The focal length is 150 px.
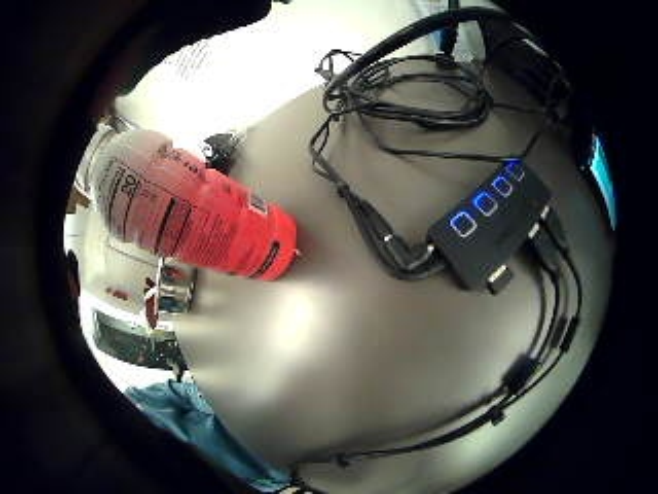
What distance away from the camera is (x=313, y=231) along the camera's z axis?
5.20 inches

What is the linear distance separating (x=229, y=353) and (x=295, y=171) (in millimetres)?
241

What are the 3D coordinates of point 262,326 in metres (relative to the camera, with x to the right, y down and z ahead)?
(-0.069, 0.086, 0.129)

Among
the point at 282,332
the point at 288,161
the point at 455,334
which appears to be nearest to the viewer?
the point at 455,334

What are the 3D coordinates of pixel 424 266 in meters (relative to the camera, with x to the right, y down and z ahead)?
(0.050, 0.016, 0.078)

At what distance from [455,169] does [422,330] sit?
110mm

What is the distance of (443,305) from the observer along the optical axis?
73 millimetres

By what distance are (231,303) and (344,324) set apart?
15.0cm

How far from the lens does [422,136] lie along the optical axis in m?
0.11

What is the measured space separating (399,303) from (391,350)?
0.03 meters

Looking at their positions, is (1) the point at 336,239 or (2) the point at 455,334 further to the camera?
(1) the point at 336,239

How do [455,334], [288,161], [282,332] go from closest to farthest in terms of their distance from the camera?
[455,334], [282,332], [288,161]

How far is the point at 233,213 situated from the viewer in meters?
0.09

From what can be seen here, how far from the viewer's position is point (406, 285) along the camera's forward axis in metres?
0.09

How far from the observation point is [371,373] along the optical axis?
0.256 ft

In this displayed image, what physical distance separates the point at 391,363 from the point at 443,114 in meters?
0.19

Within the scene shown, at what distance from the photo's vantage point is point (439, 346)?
0.07 m

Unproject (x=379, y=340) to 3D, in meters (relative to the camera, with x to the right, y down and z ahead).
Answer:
(0.028, 0.064, 0.083)

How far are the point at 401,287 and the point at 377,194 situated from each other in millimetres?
68

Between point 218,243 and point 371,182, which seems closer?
point 218,243

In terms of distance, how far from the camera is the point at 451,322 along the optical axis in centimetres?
6.7

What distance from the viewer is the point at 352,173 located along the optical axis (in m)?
0.13
